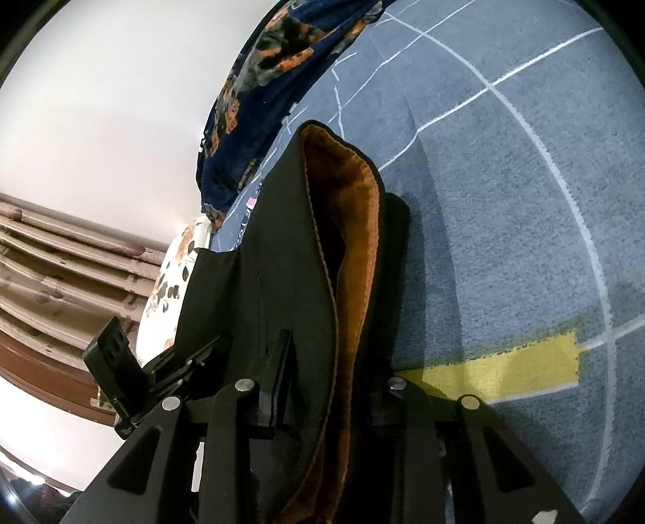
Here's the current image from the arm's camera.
the spot at (444, 207) z distance from camera:
9.8 centimetres
range to the spot at (439, 293):
9.2 centimetres
farther from lens, the spot at (146, 356) or the spot at (167, 109):
the spot at (146, 356)
nearer of the spot at (520, 224) and the spot at (143, 252):
the spot at (520, 224)
depth at the spot at (527, 304):
6.0 centimetres
Euclidean the spot at (520, 224)–the spot at (527, 304):
2.9 centimetres
